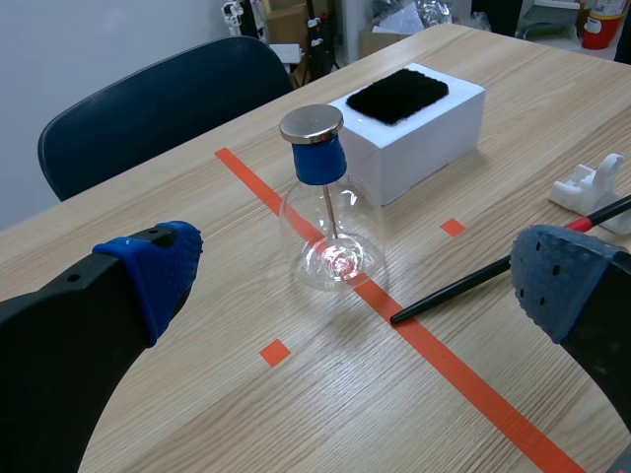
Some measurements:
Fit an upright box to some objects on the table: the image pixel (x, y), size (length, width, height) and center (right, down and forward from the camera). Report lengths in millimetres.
- clear glass bottle: [331, 224]; [85, 55, 155]; [11, -20, 324] mm

